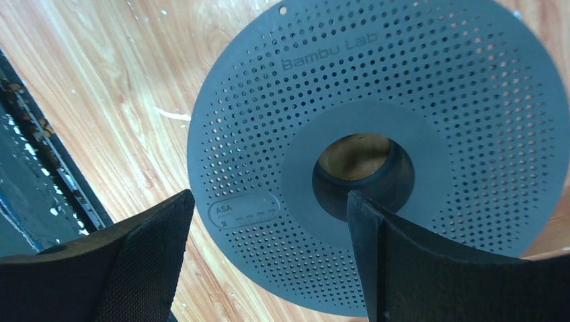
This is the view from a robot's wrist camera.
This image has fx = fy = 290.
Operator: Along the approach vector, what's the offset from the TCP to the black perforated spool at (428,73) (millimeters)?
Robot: 36
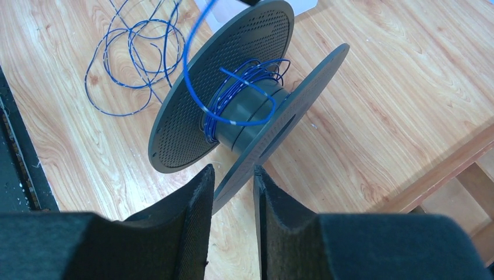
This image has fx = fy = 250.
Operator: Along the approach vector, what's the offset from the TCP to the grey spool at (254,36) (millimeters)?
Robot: 93
